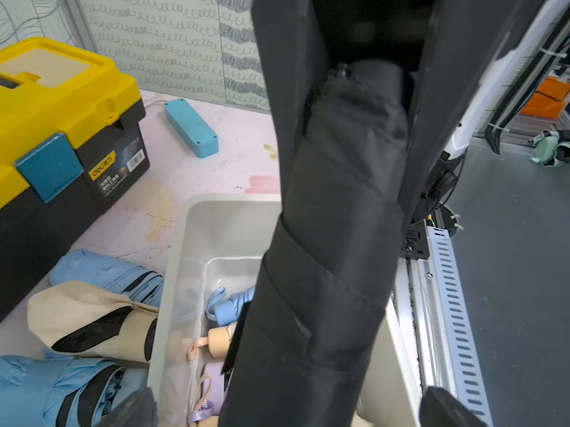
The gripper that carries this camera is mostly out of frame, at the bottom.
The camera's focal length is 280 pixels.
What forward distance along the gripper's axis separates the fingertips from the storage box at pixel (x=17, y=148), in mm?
263 mm
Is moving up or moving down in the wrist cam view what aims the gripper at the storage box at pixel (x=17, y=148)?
Up
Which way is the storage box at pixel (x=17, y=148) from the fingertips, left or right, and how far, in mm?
Left by 299 mm
